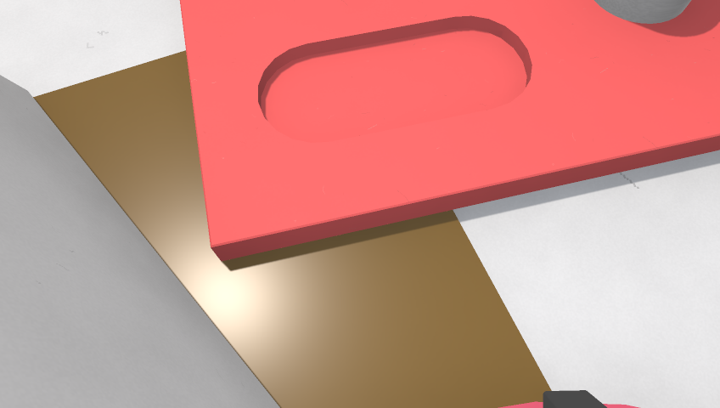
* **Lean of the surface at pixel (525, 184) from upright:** 0 deg
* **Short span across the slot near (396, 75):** 0.04 m
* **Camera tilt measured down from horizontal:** 65 deg
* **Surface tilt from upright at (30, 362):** 15 deg
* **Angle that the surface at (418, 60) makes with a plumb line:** 90 deg
